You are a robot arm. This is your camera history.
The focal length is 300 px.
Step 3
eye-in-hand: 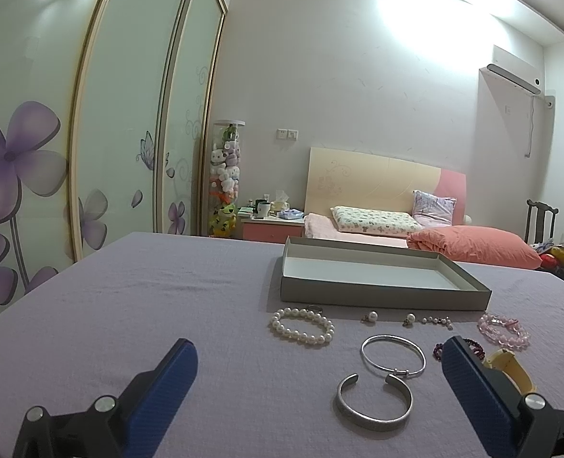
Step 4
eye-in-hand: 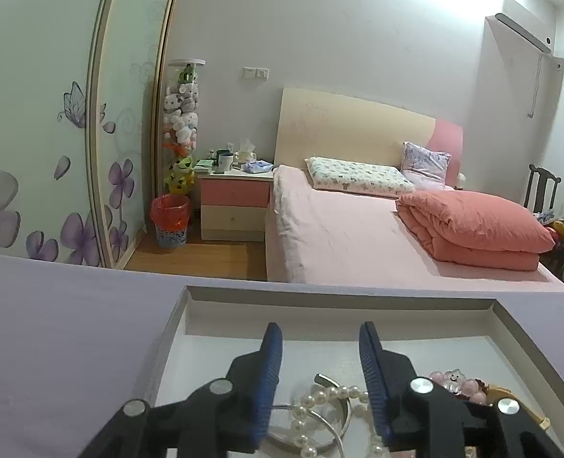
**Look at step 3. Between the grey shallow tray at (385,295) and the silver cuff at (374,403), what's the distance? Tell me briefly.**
Roughly 185mm.

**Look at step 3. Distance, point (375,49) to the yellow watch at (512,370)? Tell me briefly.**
Somewhere around 2705mm.

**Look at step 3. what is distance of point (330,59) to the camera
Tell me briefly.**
2215mm from the camera.

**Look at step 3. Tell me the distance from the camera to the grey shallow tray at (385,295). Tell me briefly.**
It's roughly 369mm from the lens.

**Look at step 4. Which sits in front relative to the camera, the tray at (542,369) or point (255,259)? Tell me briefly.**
The tray at (542,369), it seems.

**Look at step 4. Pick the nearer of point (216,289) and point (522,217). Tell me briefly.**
Point (216,289) is nearer.

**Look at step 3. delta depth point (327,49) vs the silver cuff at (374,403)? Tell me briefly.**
1989mm.

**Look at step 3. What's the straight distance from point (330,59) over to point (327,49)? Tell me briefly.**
It's about 109mm.

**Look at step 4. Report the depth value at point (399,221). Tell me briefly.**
Approximately 1402mm.

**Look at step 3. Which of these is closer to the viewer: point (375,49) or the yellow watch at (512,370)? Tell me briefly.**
Going with the yellow watch at (512,370).

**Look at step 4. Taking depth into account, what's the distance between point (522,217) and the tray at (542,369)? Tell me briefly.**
Looks like 1236mm.

